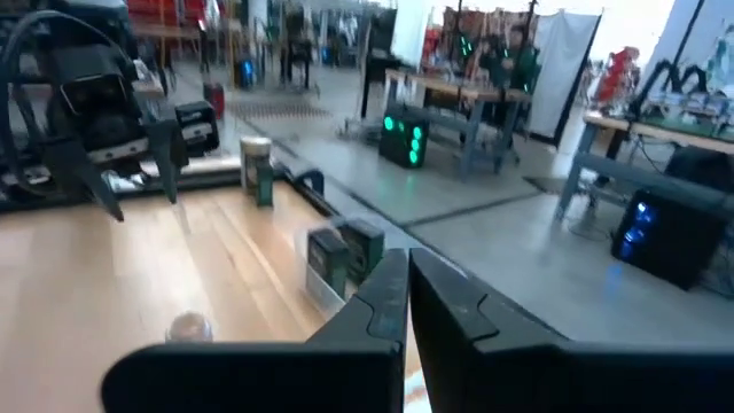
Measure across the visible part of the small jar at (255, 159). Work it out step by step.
Real span ≈ 11.2 cm
Edges: (255, 137), (255, 194)
Apparent span = 194 − 137 = 57 px
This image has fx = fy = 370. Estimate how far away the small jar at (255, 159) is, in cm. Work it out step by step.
Depth = focal length × real span / apparent span = 370 × 11.2 / 57 = 72.7 cm
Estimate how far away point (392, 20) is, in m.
4.09
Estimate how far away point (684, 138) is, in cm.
222.3
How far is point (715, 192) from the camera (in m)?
2.31
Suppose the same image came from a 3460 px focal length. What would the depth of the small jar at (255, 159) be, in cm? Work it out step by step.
Depth = focal length × real span / apparent span = 3460 × 11.2 / 57 = 679.9 cm
